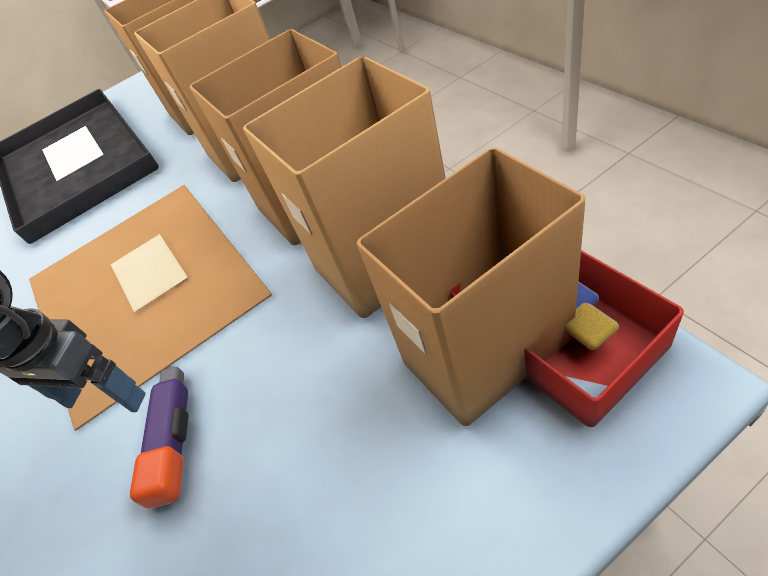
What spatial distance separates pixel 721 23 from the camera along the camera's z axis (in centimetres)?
178.7

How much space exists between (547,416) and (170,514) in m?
0.553

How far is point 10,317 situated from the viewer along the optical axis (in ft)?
1.715

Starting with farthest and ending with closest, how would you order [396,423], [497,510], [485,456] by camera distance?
[396,423], [485,456], [497,510]

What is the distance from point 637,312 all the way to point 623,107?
182.3 centimetres

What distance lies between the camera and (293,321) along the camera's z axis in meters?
0.924

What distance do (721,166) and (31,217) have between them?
222.5 centimetres

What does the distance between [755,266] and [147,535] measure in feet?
5.871

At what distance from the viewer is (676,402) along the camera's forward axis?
68.8 centimetres

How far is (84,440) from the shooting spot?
0.869 meters

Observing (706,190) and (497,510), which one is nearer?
(497,510)

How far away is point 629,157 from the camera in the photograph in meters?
2.050

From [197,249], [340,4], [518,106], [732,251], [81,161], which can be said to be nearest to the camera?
[197,249]

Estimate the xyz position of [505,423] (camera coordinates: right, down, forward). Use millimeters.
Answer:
(168, 187, 723)

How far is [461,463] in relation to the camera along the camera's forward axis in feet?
2.306

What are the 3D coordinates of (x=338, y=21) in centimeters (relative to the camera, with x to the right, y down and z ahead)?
(-29.7, -174.1, 341.9)

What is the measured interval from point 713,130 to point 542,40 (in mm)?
894

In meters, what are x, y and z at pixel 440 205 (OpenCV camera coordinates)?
(0.071, -0.104, 0.657)

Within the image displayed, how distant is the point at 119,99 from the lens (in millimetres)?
1656

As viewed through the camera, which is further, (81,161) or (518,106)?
(518,106)

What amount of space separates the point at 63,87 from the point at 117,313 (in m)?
2.506

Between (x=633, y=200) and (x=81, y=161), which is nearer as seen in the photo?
(x=81, y=161)

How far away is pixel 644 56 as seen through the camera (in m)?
2.099
